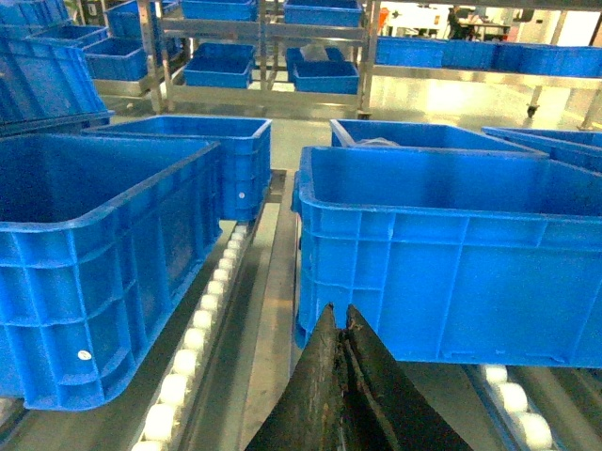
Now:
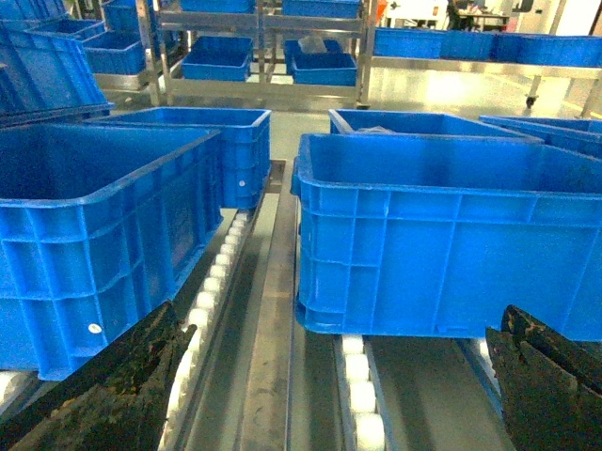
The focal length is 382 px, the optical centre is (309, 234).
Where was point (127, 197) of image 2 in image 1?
[121, 217]
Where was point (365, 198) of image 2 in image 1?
[368, 220]
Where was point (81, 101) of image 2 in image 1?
[80, 110]
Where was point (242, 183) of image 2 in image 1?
[241, 195]
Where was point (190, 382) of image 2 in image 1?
[184, 410]
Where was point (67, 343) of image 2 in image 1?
[54, 370]
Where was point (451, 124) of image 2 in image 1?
[453, 136]
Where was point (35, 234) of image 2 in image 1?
[21, 259]
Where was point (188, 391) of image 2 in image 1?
[182, 419]
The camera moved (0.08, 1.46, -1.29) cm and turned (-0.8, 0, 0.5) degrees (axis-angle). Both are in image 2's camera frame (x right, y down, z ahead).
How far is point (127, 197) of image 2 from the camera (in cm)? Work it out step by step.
Same point in image 1: (121, 217)
Lens distortion: small
Without the rotation = (121, 217) rotated by (0.8, 0, -0.5) degrees = (121, 213)
Parallax in y = 213 − 197 = 16 px
Pixels from centre = 213 − 234 = -21 px
Depth = (focal length × move down − pixels from centre × move ahead) ÷ parallax = (382 × 1.46 − (-21) × (-1.29)) ÷ 16 = (557.72 − 27.09) ÷ 16 = 530.63 ÷ 16 = 33.2 cm
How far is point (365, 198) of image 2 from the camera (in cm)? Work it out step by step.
Same point in image 1: (368, 220)
Lens distortion: small
Without the rotation = (368, 220) rotated by (0.8, 0, -0.5) degrees = (368, 214)
Parallax in y = 214 − 198 = 16 px
Pixels from centre = 214 − 234 = -20 px
Depth = (focal length × move down − pixels from centre × move ahead) ÷ parallax = (382 × 1.46 − (-20) × (-1.29)) ÷ 16 = (557.72 − 25.8) ÷ 16 = 531.92 ÷ 16 = 33.2 cm
